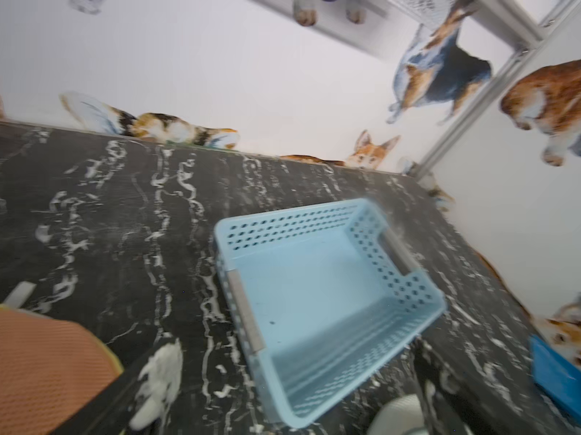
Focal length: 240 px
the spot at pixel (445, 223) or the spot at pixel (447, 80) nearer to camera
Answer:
The spot at pixel (447, 80) is nearer.
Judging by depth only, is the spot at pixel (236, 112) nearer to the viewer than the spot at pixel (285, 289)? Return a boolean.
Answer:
false
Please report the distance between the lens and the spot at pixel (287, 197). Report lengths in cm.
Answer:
Close to 50cm.
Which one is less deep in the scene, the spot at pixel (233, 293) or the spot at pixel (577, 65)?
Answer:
That's the spot at pixel (233, 293).
